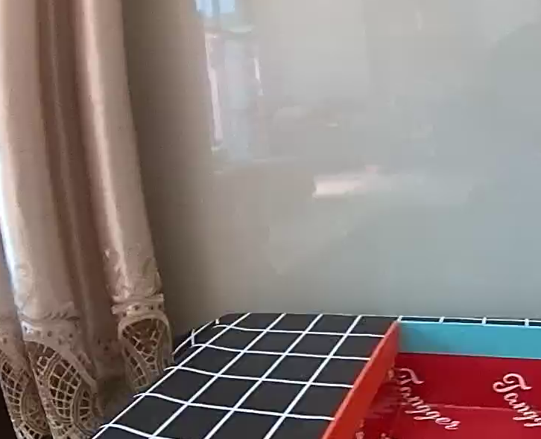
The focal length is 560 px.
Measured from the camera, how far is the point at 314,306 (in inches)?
23.05

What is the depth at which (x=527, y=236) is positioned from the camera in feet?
1.590

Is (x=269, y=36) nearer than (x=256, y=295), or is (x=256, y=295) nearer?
(x=269, y=36)

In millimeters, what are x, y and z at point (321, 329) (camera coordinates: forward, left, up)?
(493, -46, -99)

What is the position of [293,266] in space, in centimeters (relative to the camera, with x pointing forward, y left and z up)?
(58.9, -2.5, -4.9)

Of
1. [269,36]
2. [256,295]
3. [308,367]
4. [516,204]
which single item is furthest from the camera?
[256,295]

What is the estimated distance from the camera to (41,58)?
53.5 cm

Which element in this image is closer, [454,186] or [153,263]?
[454,186]

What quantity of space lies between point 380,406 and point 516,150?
0.303 m

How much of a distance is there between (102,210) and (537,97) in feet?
1.452

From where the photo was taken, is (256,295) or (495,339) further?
(256,295)

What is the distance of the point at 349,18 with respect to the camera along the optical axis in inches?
20.59

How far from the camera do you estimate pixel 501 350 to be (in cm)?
30.8

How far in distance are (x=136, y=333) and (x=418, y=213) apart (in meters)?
0.321

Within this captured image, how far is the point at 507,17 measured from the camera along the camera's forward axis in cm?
46.2

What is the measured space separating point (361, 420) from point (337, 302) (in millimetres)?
317

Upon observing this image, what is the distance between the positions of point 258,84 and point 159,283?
0.779 feet

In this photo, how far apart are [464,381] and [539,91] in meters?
0.293

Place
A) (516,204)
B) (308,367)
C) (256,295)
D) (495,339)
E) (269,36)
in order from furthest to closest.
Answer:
1. (256,295)
2. (269,36)
3. (516,204)
4. (308,367)
5. (495,339)

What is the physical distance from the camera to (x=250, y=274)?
0.612 m

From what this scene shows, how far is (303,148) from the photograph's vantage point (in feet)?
1.848

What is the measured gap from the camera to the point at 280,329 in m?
0.506

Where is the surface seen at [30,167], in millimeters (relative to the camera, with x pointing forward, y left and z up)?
(527, 242, 63)
